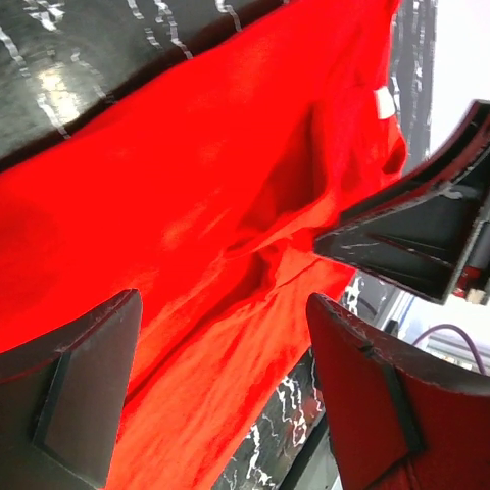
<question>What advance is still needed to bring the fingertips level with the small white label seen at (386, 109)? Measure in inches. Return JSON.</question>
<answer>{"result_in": 9.1}</answer>
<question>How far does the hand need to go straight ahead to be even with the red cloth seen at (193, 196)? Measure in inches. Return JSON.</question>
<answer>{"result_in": 2.4}</answer>
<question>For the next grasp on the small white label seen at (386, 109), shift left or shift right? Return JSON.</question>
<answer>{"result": "right"}</answer>
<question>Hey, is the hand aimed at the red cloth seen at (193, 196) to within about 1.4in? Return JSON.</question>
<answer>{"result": true}</answer>
